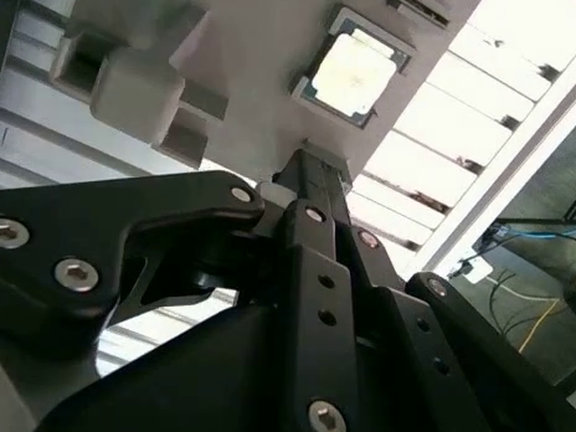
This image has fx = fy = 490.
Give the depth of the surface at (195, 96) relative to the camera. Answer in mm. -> 305 mm.
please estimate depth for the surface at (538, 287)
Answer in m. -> That's 1.459 m.
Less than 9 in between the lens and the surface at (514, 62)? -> No
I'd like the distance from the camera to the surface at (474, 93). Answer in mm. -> I'd estimate 335 mm.
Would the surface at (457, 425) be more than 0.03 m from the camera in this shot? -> Yes
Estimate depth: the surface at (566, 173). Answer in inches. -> The camera is 50.2 in from the surface at (566, 173).
